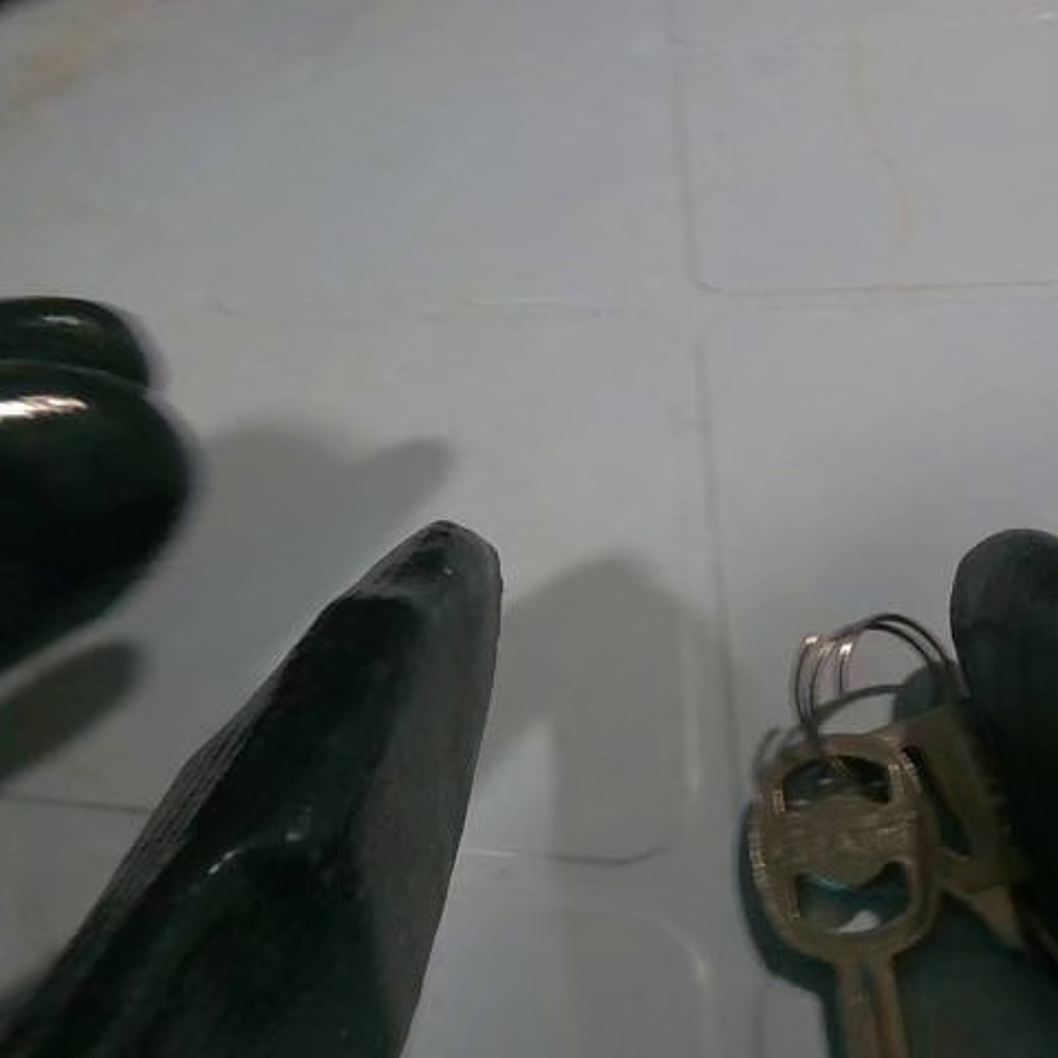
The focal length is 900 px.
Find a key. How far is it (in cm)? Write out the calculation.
Location: (838, 838)
Edge pixels: (759, 895), (937, 895)
Apparent span = 937 - 759 = 178 px
Physical span: about 1.7 cm
Depth = focal length * physical span / apparent span = 900 * 1.7 / 178 = 8.6 cm
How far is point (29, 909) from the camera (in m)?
0.104
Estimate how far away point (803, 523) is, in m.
0.130
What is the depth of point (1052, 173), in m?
0.181
